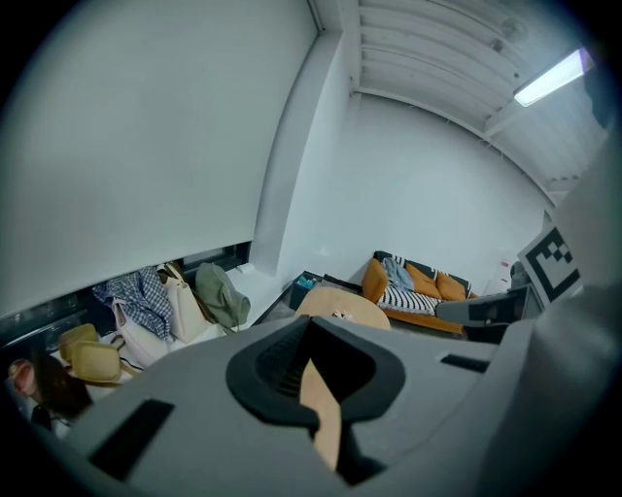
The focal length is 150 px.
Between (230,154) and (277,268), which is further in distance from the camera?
(277,268)

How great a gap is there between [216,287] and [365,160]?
1.974 m

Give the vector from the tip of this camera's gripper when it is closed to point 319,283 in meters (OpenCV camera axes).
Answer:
(0.116, 0.467, 1.864)

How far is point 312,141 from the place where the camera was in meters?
0.848

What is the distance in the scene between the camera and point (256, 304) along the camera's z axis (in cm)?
87.5

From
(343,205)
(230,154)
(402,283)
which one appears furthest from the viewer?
(343,205)

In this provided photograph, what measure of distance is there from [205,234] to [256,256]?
473 mm

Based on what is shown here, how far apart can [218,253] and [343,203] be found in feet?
4.895

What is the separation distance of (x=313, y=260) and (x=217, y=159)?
5.552 ft

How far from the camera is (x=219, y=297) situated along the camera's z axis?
1.729 ft

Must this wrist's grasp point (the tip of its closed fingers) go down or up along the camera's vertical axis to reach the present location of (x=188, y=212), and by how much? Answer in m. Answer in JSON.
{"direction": "up", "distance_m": 0.187}

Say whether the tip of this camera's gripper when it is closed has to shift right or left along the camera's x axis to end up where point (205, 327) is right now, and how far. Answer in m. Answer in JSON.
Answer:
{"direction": "left", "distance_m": 0.429}

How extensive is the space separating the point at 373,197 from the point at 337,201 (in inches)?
17.89

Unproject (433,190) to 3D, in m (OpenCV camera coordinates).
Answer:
(1.586, -0.713, 1.491)

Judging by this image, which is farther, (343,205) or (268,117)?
(343,205)

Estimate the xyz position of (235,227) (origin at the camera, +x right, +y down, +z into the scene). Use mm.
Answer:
(-420, -105, 774)

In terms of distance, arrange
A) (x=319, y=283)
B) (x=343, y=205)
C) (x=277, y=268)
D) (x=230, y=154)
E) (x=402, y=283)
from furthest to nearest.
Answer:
(x=319, y=283), (x=343, y=205), (x=402, y=283), (x=277, y=268), (x=230, y=154)

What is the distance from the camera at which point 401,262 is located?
1.682 m

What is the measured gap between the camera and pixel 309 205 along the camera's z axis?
1.237 meters

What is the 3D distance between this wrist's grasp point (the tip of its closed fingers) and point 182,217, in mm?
627

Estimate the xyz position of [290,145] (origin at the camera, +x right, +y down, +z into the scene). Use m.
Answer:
(-0.125, -0.629, 0.803)

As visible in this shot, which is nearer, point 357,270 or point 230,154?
point 230,154

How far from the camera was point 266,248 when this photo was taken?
1.001 m

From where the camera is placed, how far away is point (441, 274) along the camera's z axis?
5.059 feet

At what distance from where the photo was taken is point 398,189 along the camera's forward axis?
1605mm

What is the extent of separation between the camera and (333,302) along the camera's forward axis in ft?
2.655

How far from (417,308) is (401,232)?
0.957 m
